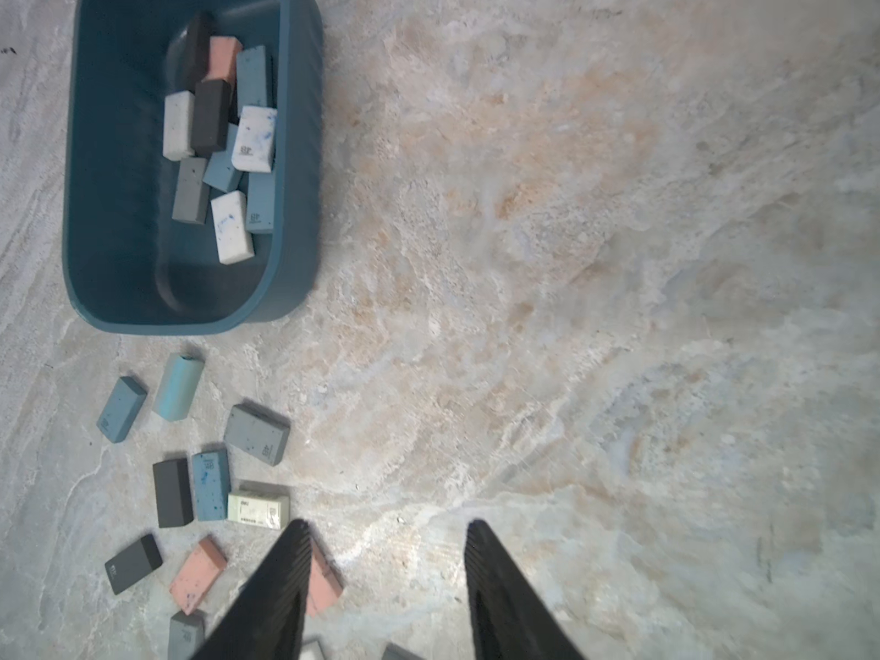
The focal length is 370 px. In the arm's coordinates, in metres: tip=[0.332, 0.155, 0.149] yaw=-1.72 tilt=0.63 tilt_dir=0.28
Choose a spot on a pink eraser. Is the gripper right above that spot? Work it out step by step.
Pink eraser: pixel (203, 567)
Going straight down, the gripper lands at: (457, 442)
Offset right in the image ≈ -0.180 m
Offset up in the image ≈ -0.091 m
Image right, in the arm's axes = (cos(yaw), sin(yaw)) = (cos(-1.72), sin(-1.72)) = (-0.149, -0.989)
Image up, in the arm's axes = (-sin(yaw), cos(yaw)) = (0.989, -0.149)
Move = offset right × image right + offset up × image up = -0.180 × (-0.149, -0.989) + (-0.091) × (0.989, -0.149) = (-0.063, 0.192) m
New position = tip + move = (0.332, 0.155) + (-0.063, 0.192) = (0.269, 0.347) m
Distance to move = √((-0.063)² + 0.192²) = 0.202 m
Lined up (within 0.02 m)? 0.202 ≥ 0.02, so no
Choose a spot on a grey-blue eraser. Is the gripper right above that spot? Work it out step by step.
Grey-blue eraser: pixel (126, 400)
Going straight down, the gripper lands at: (457, 442)
Offset right in the image ≈ -0.256 m
Offset up in the image ≈ 0.017 m
Image right, in the arm's axes = (cos(yaw), sin(yaw)) = (cos(-1.72), sin(-1.72)) = (-0.149, -0.989)
Image up, in the arm's axes = (-sin(yaw), cos(yaw)) = (0.989, -0.149)
Move = offset right × image right + offset up × image up = -0.256 × (-0.149, -0.989) + 0.017 × (0.989, -0.149) = (0.055, 0.251) m
New position = tip + move = (0.332, 0.155) + (0.055, 0.251) = (0.387, 0.406) m
Distance to move = √(0.055² + 0.251²) = 0.257 m
Lined up (within 0.02 m)? 0.257 ≥ 0.02, so no
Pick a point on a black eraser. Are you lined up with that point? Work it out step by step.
Black eraser: pixel (137, 560)
Going straight down, the gripper lands at: (457, 442)
Offset right in the image ≈ -0.242 m
Offset up in the image ≈ -0.095 m
Image right, in the arm's axes = (cos(yaw), sin(yaw)) = (cos(-1.72), sin(-1.72)) = (-0.149, -0.989)
Image up, in the arm's axes = (-sin(yaw), cos(yaw)) = (0.989, -0.149)
Move = offset right × image right + offset up × image up = -0.242 × (-0.149, -0.989) + (-0.095) × (0.989, -0.149) = (-0.058, 0.253) m
New position = tip + move = (0.332, 0.155) + (-0.058, 0.253) = (0.274, 0.408) m
Distance to move = √((-0.058)² + 0.253²) = 0.260 m
Lined up (within 0.02 m)? 0.260 ≥ 0.02, so no
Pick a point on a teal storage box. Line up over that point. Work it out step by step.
Teal storage box: pixel (148, 280)
Going straight down, the gripper lands at: (457, 442)
Offset right in the image ≈ -0.229 m
Offset up in the image ≈ 0.102 m
Image right, in the arm's axes = (cos(yaw), sin(yaw)) = (cos(-1.72), sin(-1.72)) = (-0.149, -0.989)
Image up, in the arm's axes = (-sin(yaw), cos(yaw)) = (0.989, -0.149)
Move = offset right × image right + offset up × image up = -0.229 × (-0.149, -0.989) + 0.102 × (0.989, -0.149) = (0.135, 0.211) m
New position = tip + move = (0.332, 0.155) + (0.135, 0.211) = (0.467, 0.366) m
Distance to move = √(0.135² + 0.211²) = 0.250 m
Lined up before moving (within 0.02 m)? 0.250 ≥ 0.02, so no
